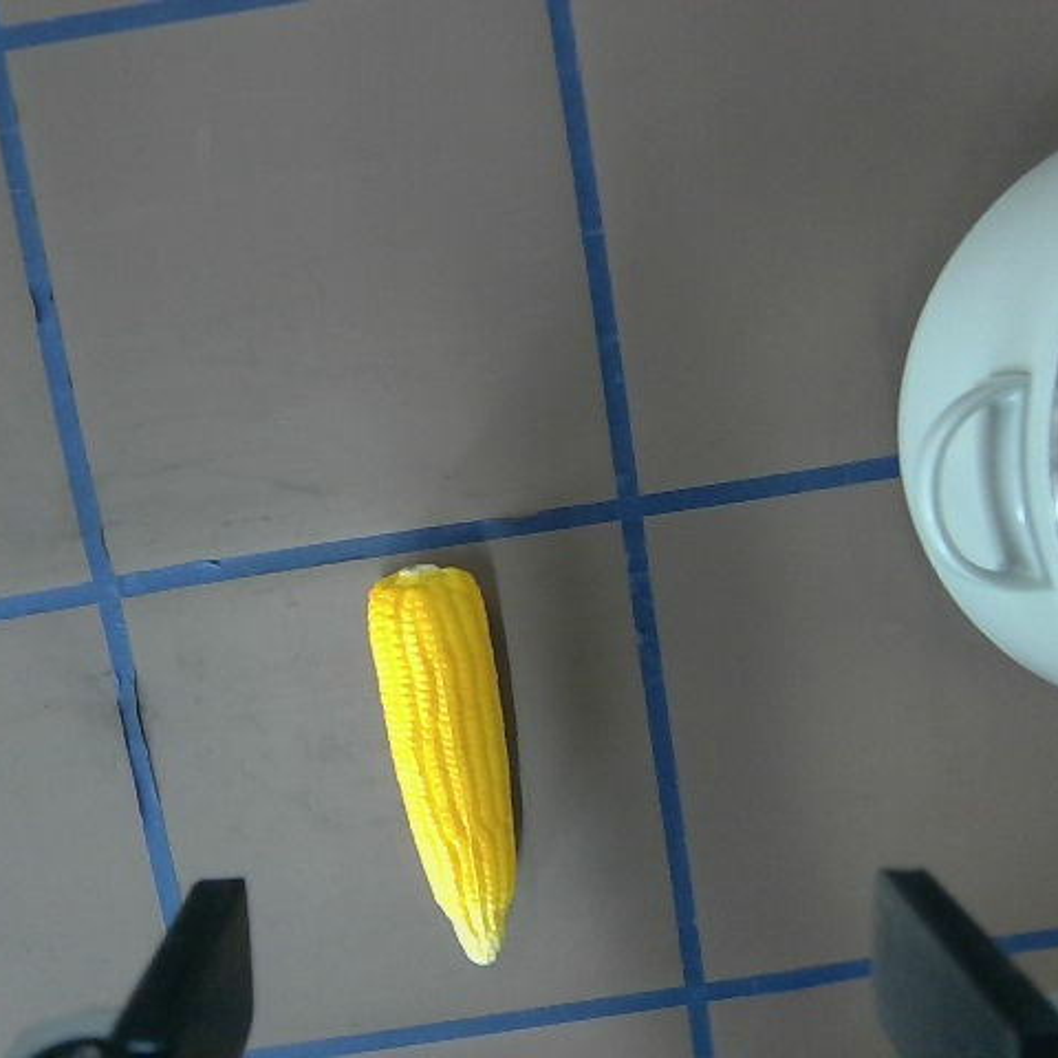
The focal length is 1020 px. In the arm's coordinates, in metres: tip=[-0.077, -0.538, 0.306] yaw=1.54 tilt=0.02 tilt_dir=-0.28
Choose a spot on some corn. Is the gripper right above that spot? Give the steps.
Corn: at (430, 640)
Spot straight below the gripper: (504, 572)
Gap right in the picture ~ -0.031 m
Gap up in the picture ~ -0.020 m
Picture right, in the arm's axes = (cos(yaw), sin(yaw)) = (cos(1.54), sin(1.54)) = (0.031, 1.000)
Picture up, in the arm's axes = (-sin(yaw), cos(yaw)) = (-1.000, 0.031)
Move = gap right * picture right + gap up * picture up = -0.031 * (0.031, 1.000) + (-0.020) * (-1.000, 0.031) = (0.019, -0.032) m
Goal = tip + move = (-0.077, -0.538) + (0.019, -0.032) = (-0.058, -0.570) m
Distance to move = sqrt(0.019**2 + (-0.032)**2) = 0.037 m
Lined up (within 0.02 m)? 0.037 >= 0.02, so no
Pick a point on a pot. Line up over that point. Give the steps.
Pot: at (1037, 375)
Spot straight below the gripper: (504, 572)
Gap right in the picture ~ 0.170 m
Gap up in the picture ~ 0.083 m
Picture right, in the arm's axes = (cos(yaw), sin(yaw)) = (cos(1.54), sin(1.54)) = (0.031, 1.000)
Picture up, in the arm's axes = (-sin(yaw), cos(yaw)) = (-1.000, 0.031)
Move = gap right * picture right + gap up * picture up = 0.170 * (0.031, 1.000) + 0.083 * (-1.000, 0.031) = (-0.078, 0.173) m
Goal = tip + move = (-0.077, -0.538) + (-0.078, 0.173) = (-0.155, -0.365) m
Distance to move = sqrt((-0.078)**2 + 0.173**2) = 0.190 m
Lined up before moving (within 0.02 m)? 0.190 >= 0.02, so no
